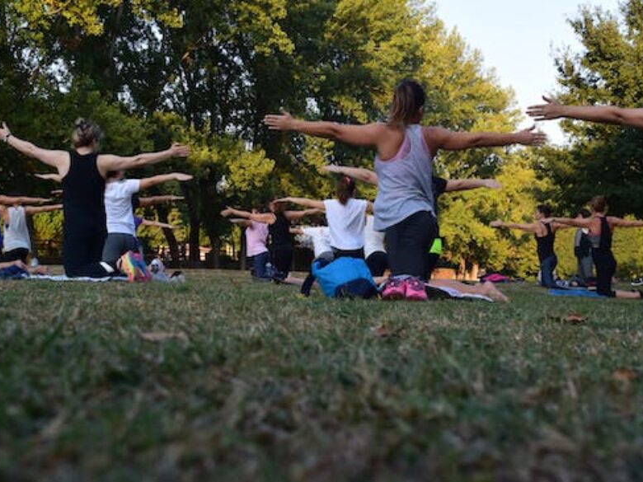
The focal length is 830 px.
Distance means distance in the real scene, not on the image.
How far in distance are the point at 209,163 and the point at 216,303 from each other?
90.0 ft

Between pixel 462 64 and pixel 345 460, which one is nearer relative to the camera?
pixel 345 460

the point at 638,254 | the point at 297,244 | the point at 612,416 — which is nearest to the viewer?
the point at 612,416

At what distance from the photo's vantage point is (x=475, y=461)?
1677 millimetres

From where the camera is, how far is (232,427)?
186cm

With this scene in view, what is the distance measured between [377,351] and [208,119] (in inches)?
1426

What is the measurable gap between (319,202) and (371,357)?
10.8 m

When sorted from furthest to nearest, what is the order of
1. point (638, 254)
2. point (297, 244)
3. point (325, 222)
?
point (638, 254) > point (297, 244) > point (325, 222)

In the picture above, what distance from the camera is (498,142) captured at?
26.4 feet

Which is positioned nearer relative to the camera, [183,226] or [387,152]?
[387,152]

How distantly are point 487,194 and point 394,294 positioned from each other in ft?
140

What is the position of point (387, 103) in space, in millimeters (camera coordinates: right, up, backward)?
(3360, 7056, -42519)

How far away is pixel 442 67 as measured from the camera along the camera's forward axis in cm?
4932

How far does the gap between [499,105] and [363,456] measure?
50.8m

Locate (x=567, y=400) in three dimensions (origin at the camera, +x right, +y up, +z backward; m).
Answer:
(0.71, -0.46, -2.37)

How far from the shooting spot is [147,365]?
2590 mm

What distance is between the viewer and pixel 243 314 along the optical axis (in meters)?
5.05

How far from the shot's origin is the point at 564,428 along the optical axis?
2.00 metres

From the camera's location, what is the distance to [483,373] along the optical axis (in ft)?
9.06

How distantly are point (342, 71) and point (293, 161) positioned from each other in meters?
4.84

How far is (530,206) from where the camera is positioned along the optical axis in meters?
50.5

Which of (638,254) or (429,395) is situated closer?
(429,395)

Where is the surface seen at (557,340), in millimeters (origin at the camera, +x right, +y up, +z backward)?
(1163, -491, -4064)
